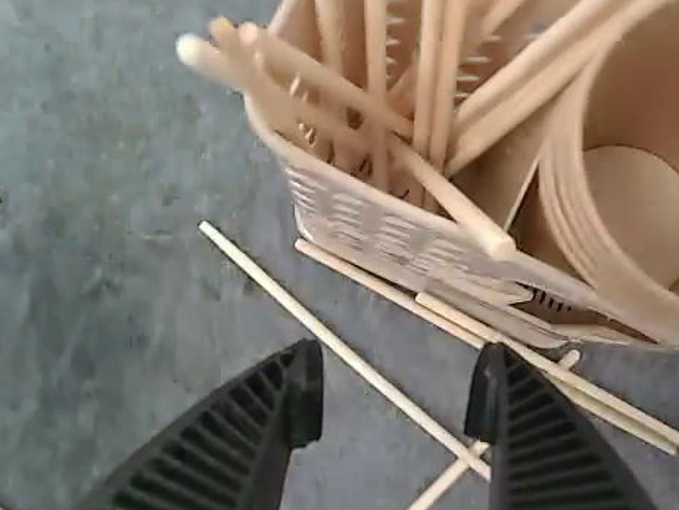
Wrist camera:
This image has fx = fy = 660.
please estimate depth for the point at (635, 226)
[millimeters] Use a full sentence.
The point at (635, 226) has a depth from the camera of 204 millimeters.
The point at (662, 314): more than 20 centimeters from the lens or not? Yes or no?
no
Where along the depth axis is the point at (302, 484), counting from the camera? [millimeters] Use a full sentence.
In camera coordinates, the point at (302, 484) has a depth of 296 millimeters.
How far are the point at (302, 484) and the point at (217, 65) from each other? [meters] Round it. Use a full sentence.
In the real scene, the point at (302, 484) and the point at (217, 65) are separated by 0.22 meters, point to point.
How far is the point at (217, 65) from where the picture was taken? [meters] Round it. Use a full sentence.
The camera sees the point at (217, 65) at a depth of 0.13 meters.
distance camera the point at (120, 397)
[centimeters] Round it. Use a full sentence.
From the viewpoint of this photo, the point at (120, 397) is 30 centimeters away.
